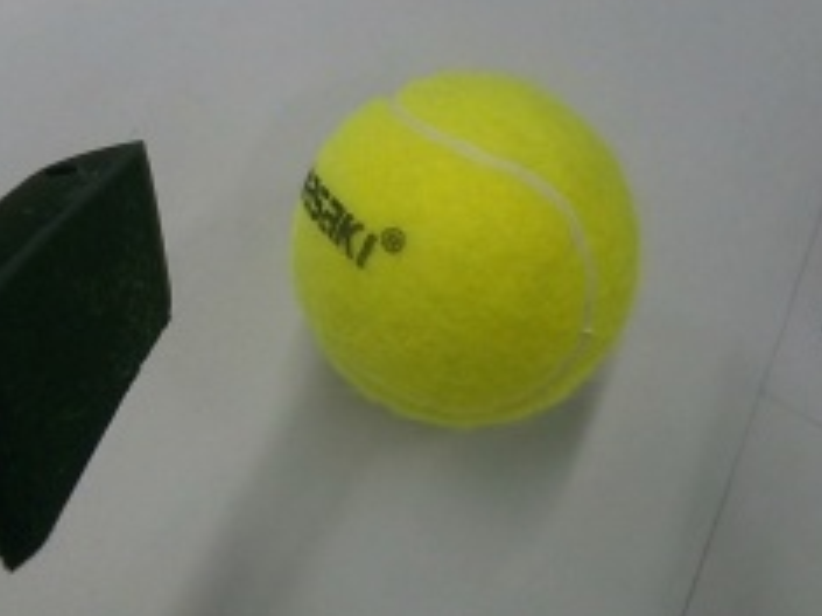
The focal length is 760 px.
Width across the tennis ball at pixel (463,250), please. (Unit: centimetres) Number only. 6.1
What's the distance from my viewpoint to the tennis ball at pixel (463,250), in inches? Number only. 4.6
